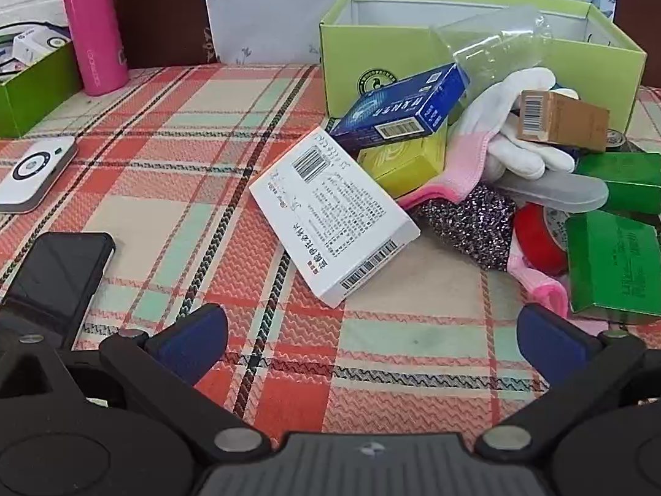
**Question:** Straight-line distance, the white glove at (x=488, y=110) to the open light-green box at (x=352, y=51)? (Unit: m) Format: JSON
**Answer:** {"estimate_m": 0.134}

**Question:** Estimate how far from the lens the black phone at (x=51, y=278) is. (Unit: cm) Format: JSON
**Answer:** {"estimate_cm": 24.4}

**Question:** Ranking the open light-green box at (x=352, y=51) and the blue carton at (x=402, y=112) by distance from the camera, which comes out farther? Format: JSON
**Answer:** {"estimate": "open light-green box"}

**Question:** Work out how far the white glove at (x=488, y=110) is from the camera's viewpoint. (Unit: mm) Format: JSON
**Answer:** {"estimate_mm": 281}

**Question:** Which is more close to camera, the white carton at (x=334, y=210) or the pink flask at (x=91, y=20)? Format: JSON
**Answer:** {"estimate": "white carton"}

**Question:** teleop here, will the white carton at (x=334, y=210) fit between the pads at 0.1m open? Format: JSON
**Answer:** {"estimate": true}

